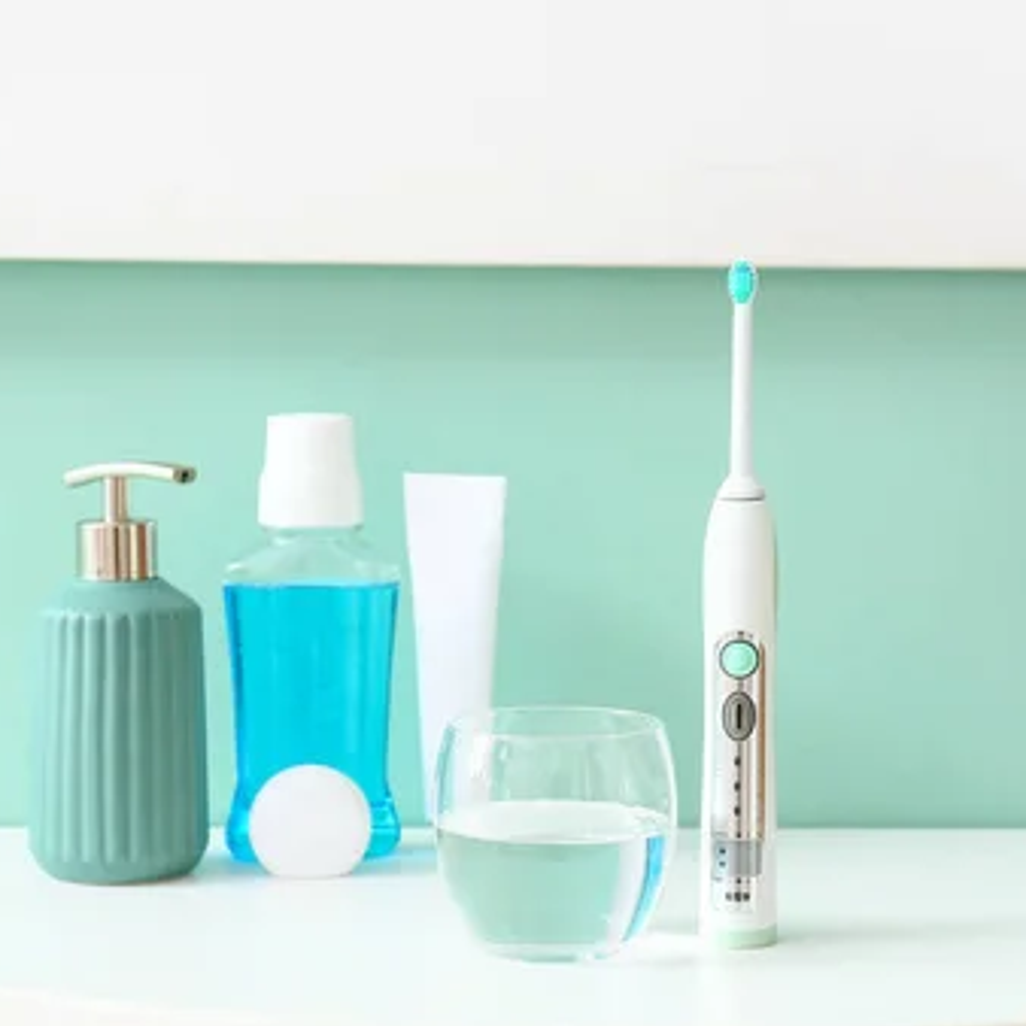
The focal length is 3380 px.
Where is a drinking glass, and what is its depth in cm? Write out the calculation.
Pixel: (553, 827)
Endpoints: (547, 960), (560, 708)
Apparent span = sqrt((560 - 547)^2 + (960 - 708)^2) = 252 px
True span: about 8.8 cm
Depth = focal length * true span / apparent span = 3380 * 8.8 / 252 = 118.0 cm
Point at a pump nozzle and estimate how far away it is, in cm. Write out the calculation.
Pixel: (116, 523)
Endpoints: (104, 581), (138, 459)
Apparent span = sqrt((138 - 104)^2 + (581 - 459)^2) = 127 px
True span: about 4.9 cm
Depth = focal length * true span / apparent span = 3380 * 4.9 / 127 = 130.4 cm
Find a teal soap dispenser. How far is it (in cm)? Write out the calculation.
Pixel: (119, 705)
Endpoints: (113, 884), (122, 462)
Apparent span = sqrt((122 - 113)^2 + (884 - 462)^2) = 422 px
True span: about 16.2 cm
Depth = focal length * true span / apparent span = 3380 * 16.2 / 422 = 129.8 cm
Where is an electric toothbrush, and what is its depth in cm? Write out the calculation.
Pixel: (742, 675)
Endpoints: (736, 942), (742, 262)
Apparent span = sqrt((742 - 736)^2 + (942 - 262)^2) = 680 px
True span: about 24.4 cm
Depth = focal length * true span / apparent span = 3380 * 24.4 / 680 = 121.3 cm
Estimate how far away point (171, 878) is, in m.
1.316
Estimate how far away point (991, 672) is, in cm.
144.8
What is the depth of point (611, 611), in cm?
144.2
